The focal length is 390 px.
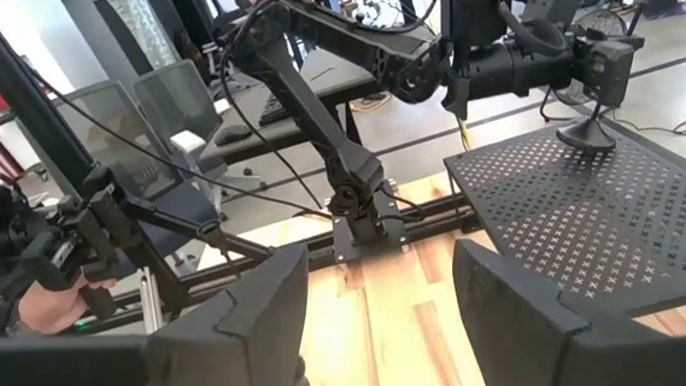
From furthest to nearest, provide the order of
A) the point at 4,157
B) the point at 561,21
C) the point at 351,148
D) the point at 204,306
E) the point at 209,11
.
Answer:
the point at 209,11, the point at 4,157, the point at 351,148, the point at 561,21, the point at 204,306

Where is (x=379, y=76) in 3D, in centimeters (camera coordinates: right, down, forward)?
(4.4, -14.0, 46.8)

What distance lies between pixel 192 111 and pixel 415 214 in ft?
7.83

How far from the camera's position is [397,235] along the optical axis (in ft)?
2.16

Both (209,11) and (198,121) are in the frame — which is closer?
(198,121)

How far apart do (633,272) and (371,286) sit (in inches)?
13.80

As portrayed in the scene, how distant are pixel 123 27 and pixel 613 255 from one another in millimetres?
4988

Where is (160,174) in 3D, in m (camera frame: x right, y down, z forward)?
(-0.981, -0.101, 2.116)

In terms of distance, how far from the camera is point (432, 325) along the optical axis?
1.684 feet

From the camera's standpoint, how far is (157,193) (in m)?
2.07

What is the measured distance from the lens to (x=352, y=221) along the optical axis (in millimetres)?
650

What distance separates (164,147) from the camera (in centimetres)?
224.9

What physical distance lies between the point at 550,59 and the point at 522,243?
195 millimetres

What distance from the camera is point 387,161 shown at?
2.77 m

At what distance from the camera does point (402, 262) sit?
24.80 inches

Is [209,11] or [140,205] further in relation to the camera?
[209,11]

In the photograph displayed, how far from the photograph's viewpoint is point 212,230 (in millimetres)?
605

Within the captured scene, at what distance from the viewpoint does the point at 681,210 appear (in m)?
0.37

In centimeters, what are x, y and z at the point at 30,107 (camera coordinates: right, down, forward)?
(-40.6, -11.1, 50.8)

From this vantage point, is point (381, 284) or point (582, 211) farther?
point (381, 284)

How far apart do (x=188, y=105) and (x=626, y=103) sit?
286.1 centimetres

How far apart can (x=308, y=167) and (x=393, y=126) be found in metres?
0.82

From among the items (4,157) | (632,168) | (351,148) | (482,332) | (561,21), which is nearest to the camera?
(482,332)
